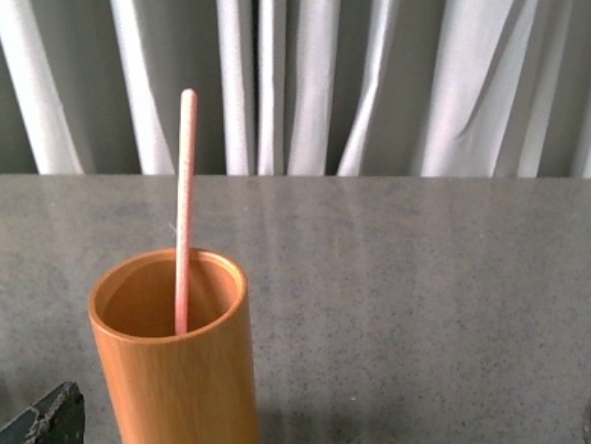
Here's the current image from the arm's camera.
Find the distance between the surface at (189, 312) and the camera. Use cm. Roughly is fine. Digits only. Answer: 35
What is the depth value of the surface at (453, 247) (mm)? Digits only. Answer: 578
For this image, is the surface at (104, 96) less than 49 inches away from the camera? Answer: Yes.
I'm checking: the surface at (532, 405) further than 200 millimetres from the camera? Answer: Yes.
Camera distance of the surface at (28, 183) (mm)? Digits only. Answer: 708
